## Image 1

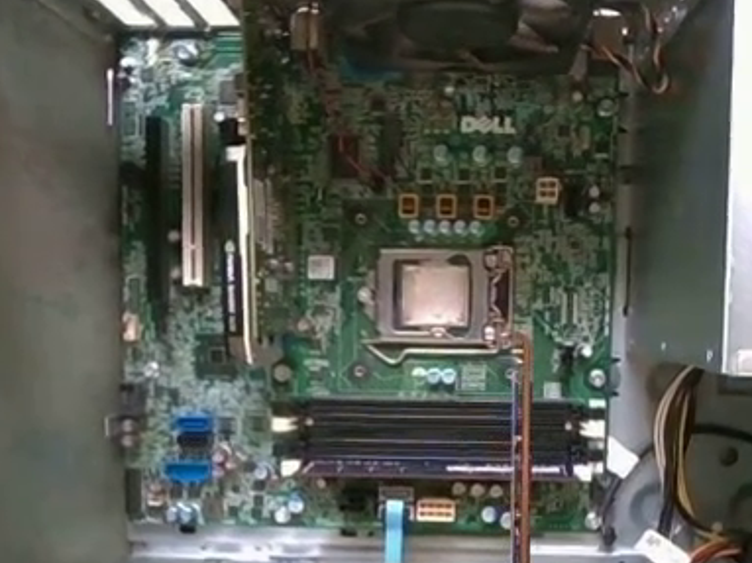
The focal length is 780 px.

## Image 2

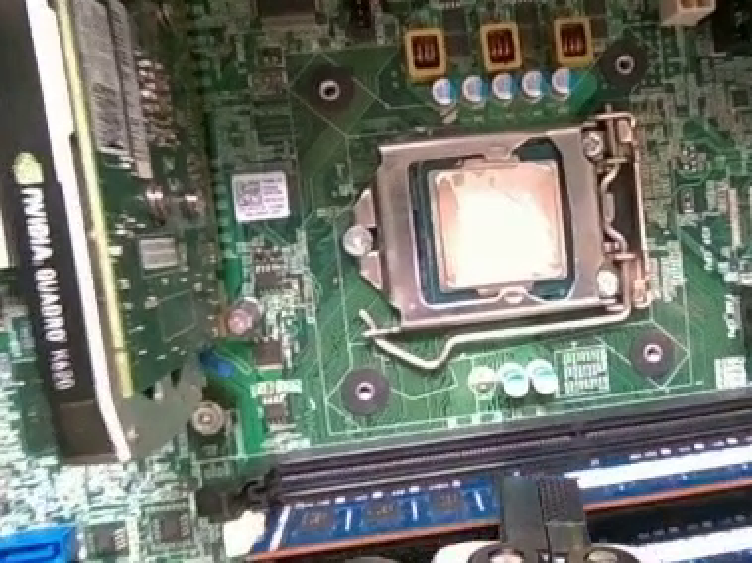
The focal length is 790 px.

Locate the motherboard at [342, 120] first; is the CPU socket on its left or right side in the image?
right
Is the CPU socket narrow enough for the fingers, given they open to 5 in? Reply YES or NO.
YES
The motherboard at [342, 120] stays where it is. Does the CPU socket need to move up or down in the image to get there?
up
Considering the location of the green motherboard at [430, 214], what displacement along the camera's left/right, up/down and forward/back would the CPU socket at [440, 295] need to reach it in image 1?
left 0.2 in; up 1.6 in; forward 0.0 in
